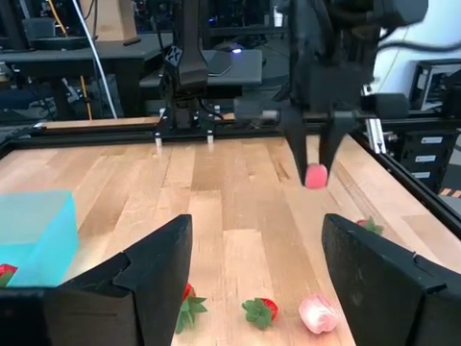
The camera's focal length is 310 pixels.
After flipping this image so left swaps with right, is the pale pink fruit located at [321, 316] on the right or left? Left
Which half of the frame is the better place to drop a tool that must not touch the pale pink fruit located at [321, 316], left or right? Left
